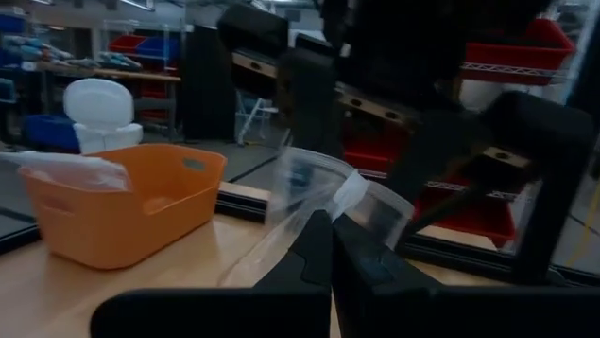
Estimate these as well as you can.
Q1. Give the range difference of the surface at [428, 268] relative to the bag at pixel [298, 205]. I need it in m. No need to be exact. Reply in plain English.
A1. The surface at [428, 268] sits deeper in the scene than the bag at pixel [298, 205], by 0.4 m.

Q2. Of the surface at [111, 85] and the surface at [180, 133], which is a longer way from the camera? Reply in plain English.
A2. Seen from the camera, of the surface at [111, 85] and the surface at [180, 133] the further one is the surface at [180, 133].

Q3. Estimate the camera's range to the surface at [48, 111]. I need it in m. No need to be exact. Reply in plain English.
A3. The depth of the surface at [48, 111] is 2.9 m.

